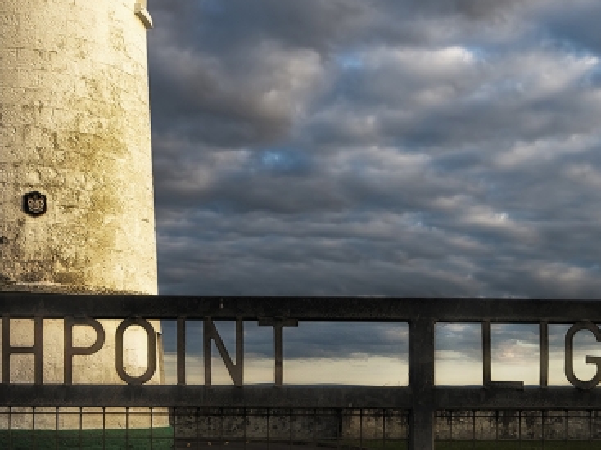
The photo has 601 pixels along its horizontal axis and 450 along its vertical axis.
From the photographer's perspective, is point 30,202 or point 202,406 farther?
point 30,202

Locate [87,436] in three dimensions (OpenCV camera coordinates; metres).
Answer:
(-4.00, 3.98, 18.52)

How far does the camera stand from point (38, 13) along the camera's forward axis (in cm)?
1859

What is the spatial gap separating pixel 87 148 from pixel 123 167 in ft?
3.08

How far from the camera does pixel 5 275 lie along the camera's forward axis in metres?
18.1

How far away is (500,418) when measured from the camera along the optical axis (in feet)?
22.8

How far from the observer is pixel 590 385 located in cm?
702

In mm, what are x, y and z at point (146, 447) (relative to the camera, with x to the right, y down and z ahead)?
(-2900, 4215, 18511)

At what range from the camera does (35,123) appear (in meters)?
18.4

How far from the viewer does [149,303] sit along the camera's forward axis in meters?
7.14

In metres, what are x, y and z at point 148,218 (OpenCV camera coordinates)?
(-3.19, -0.15, 20.24)

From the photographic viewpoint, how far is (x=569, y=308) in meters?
7.00

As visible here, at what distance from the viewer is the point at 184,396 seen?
280 inches

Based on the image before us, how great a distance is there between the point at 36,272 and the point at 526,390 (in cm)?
1296

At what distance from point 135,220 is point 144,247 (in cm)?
69

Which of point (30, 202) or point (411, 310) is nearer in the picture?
point (411, 310)

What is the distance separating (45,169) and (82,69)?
2.14m

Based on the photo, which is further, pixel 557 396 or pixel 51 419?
pixel 51 419

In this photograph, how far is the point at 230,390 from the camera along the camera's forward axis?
7.08 m

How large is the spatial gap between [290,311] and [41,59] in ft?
43.0

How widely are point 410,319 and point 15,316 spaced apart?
2974 mm
